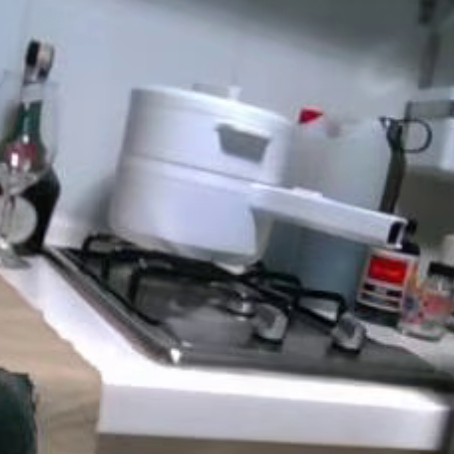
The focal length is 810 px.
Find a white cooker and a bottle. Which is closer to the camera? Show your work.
White cooker: pixel (202, 192), depth ≈ 85.0 cm
Bottle: pixel (433, 293), depth ≈ 98.9 cm
Depths: 85.0 < 98.9
Closer: white cooker
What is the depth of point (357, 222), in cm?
81.3
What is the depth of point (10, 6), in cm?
94.9
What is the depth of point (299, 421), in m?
0.585
